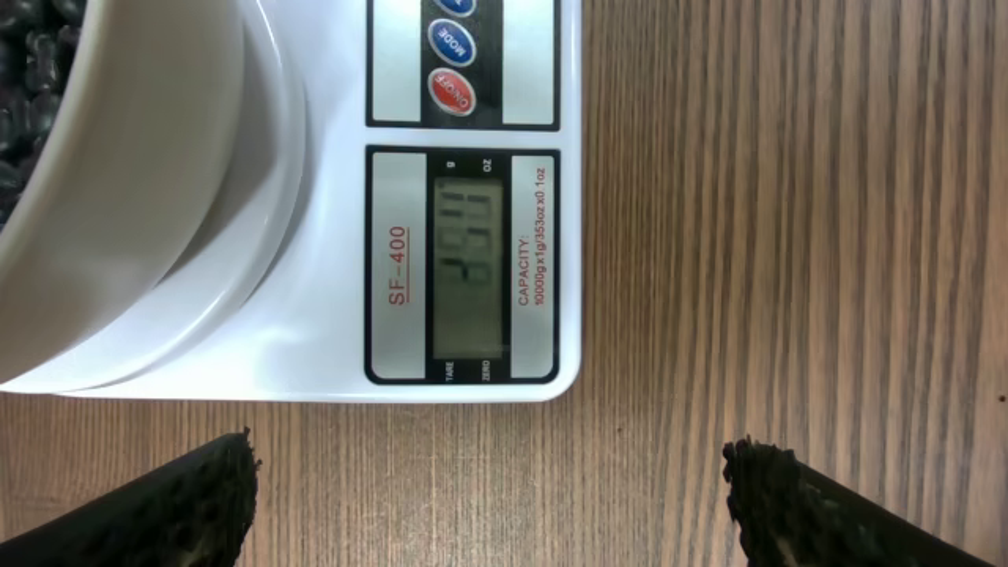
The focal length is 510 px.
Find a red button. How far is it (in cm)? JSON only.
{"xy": [452, 93], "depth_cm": 14.7}
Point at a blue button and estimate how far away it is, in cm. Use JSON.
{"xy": [452, 44], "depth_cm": 14.7}
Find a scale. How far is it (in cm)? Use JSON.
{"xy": [372, 282], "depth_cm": 14.5}
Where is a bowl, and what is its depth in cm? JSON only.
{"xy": [131, 167], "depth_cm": 7.5}
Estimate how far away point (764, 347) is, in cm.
16.4
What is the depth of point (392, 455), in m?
0.168
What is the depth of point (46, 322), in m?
0.076
